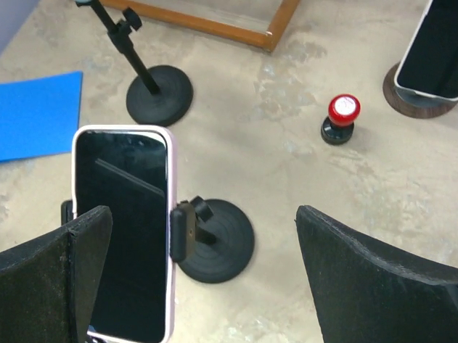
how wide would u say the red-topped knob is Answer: 3.4 cm.
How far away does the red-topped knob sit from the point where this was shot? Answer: 36.4 cm.
